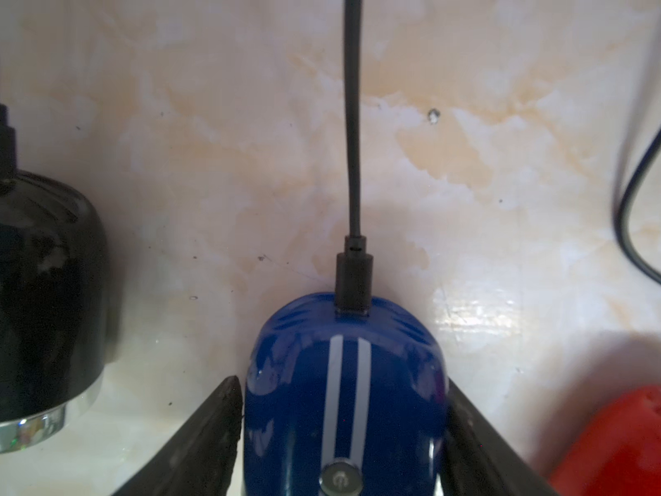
The vertical component of the plain black shaver seen at 13,300's offset from the gripper axis, in the wrist image, is 4.5 centimetres up.
In the left-right direction, the stiff black plug seen at 354,279 is displaced from the claw by 0.6 centimetres to the right.
In the wrist camera image, pointing straight at the stiff black plug seen at 354,279 requires the gripper to move up.
Measured sideways from the fingers, the position of the blue shaver seen at 296,412 is 0.8 centimetres to the left.
To line up with the plain black shaver seen at 13,300, the gripper must shift left.
The side-to-side move that centers the gripper on the red shaver seen at 643,442 is 8.7 centimetres to the right.
